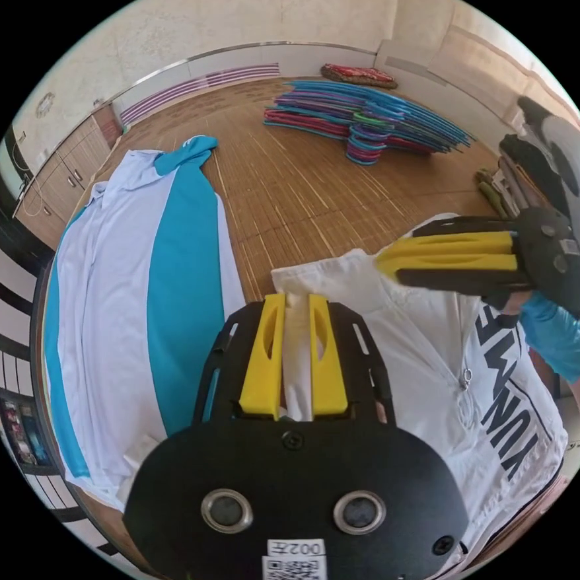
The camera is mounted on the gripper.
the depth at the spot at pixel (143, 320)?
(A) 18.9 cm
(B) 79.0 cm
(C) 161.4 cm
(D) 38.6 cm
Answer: A
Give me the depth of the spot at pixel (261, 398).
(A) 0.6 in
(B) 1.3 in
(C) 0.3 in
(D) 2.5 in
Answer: D
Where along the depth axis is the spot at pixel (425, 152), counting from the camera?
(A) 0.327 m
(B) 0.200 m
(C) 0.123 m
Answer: A
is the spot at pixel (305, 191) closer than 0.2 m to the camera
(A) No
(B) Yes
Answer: A
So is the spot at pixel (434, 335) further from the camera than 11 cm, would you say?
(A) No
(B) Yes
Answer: B
